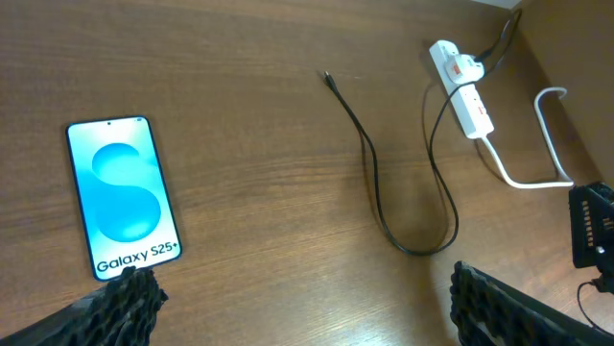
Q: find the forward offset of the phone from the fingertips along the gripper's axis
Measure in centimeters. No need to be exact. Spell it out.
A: eighteen centimetres
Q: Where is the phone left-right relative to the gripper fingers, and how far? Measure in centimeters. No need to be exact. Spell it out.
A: seventeen centimetres to the left
